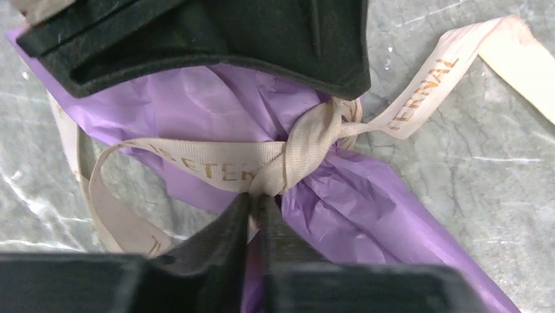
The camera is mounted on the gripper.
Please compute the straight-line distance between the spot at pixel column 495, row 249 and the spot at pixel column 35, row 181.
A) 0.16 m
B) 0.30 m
B)

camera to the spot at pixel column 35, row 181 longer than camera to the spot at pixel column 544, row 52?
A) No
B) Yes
B)

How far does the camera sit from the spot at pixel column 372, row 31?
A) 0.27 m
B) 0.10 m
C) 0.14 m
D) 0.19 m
D)

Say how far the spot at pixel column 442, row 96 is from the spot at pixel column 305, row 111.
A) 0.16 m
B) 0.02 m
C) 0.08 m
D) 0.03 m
C)

